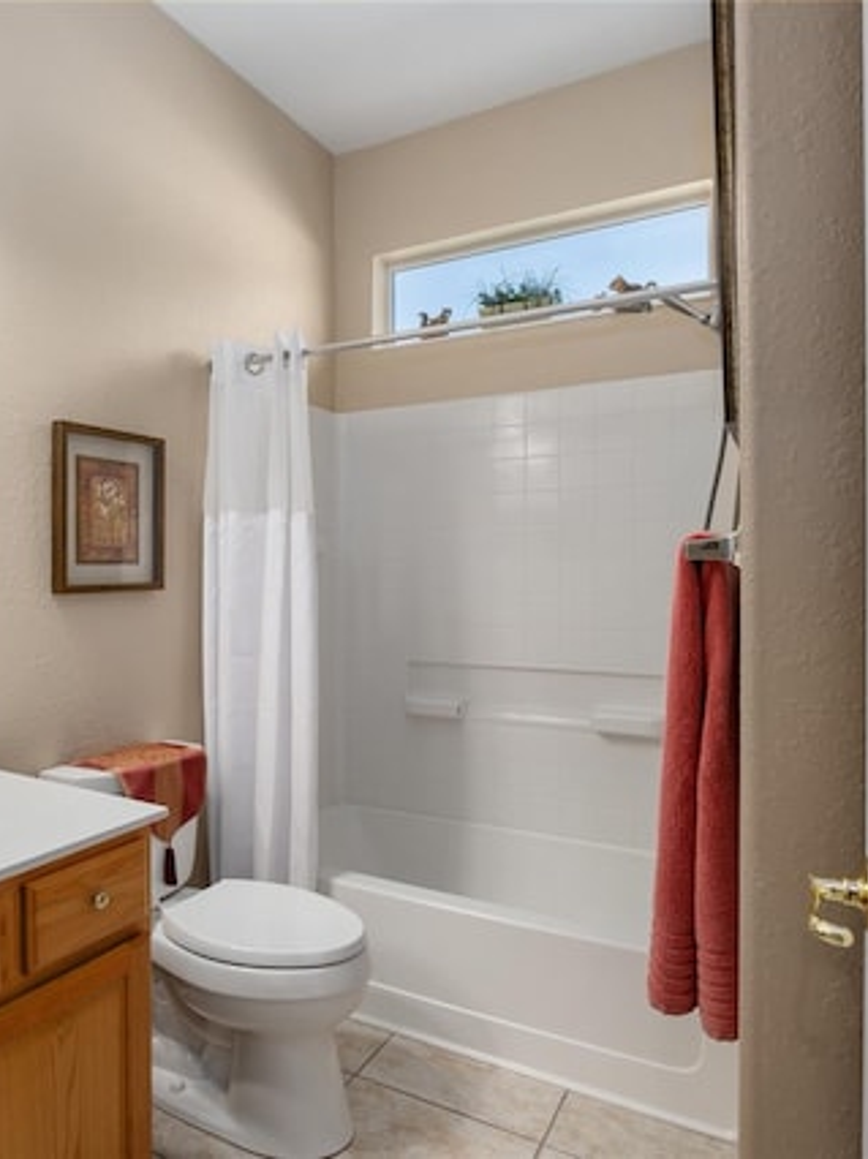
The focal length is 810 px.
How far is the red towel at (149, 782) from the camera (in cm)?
202.3
